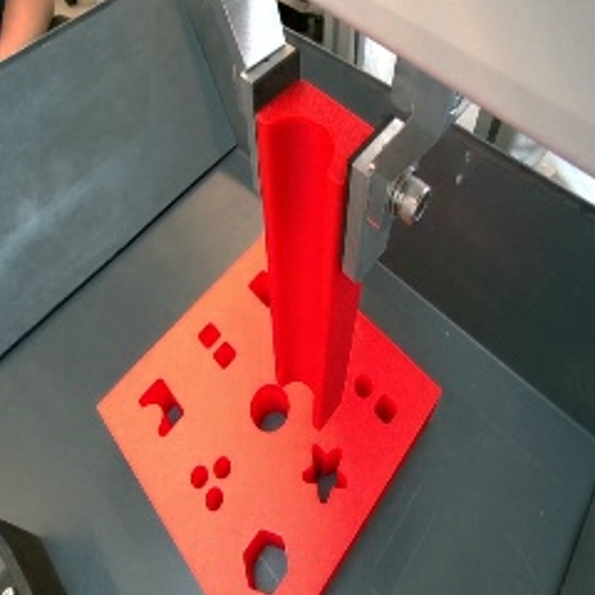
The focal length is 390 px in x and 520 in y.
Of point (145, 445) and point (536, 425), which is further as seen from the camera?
point (536, 425)

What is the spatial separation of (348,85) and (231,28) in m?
0.340

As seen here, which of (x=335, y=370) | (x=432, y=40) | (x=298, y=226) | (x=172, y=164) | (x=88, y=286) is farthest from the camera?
(x=172, y=164)

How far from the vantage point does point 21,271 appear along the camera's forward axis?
0.448 m

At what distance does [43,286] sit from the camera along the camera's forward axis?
458 mm

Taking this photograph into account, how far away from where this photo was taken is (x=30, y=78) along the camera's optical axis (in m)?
0.461

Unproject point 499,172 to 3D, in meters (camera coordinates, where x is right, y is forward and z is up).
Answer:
(0.180, 0.343, 0.084)

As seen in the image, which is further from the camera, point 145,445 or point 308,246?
point 145,445

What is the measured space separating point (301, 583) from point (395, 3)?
0.971ft

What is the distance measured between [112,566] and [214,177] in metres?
0.381

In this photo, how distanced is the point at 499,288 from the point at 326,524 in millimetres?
240

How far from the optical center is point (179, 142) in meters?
0.543

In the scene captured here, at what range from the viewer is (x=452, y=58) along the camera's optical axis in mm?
72

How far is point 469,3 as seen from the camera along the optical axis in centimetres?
6.6

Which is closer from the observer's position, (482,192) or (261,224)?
(482,192)

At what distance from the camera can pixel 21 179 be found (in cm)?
45.2

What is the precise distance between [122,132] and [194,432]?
0.333 metres

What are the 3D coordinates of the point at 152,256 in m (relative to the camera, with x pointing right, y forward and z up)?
(-0.187, 0.497, 0.040)

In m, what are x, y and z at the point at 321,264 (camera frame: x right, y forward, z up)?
(0.010, 0.161, 0.010)

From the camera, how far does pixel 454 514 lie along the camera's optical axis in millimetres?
351

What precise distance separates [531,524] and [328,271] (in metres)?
0.328

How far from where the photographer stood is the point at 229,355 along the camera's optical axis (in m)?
0.394

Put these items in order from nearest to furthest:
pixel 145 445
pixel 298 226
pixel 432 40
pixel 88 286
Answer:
pixel 432 40 → pixel 298 226 → pixel 145 445 → pixel 88 286
